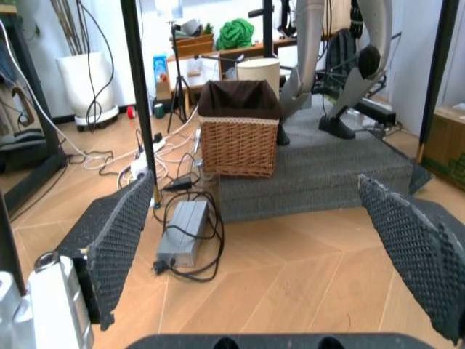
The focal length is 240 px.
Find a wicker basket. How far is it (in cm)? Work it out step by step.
Position in the image: (237, 145)
Edge pixels: (201, 144), (275, 148)
Span in pixels = sqrt((275 - 201)**2 + (148 - 144)**2) = 74 px
Physical span ~ 29.3 cm
Distance from the camera = focal length * physical span / span in pixels = 240 * 29.3 / 74 = 95.0 cm
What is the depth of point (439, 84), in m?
0.963
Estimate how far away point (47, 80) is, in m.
2.426
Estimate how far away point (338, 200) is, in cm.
95.4
